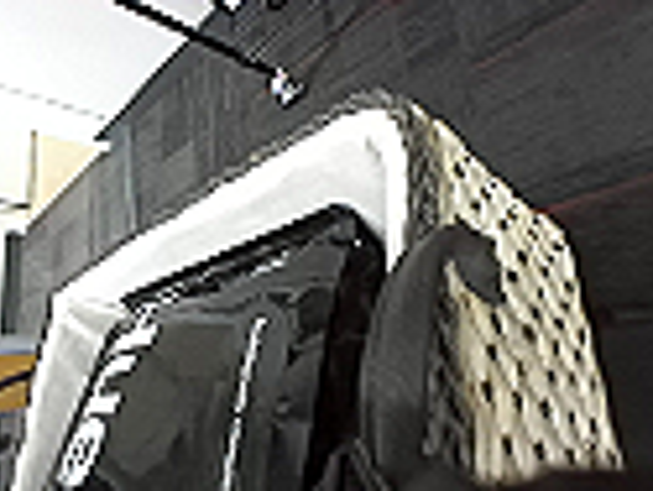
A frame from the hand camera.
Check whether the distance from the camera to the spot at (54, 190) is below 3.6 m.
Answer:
yep
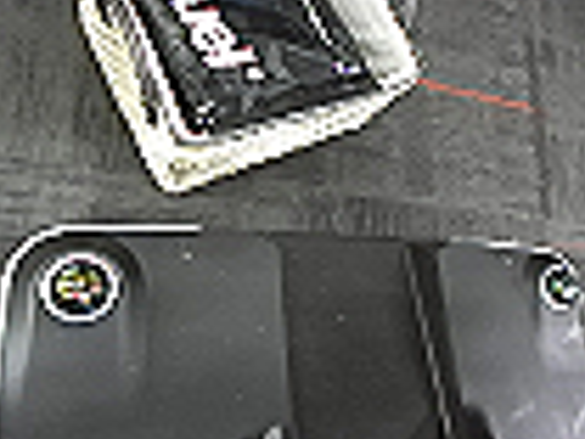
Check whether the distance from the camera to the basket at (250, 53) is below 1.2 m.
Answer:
yep
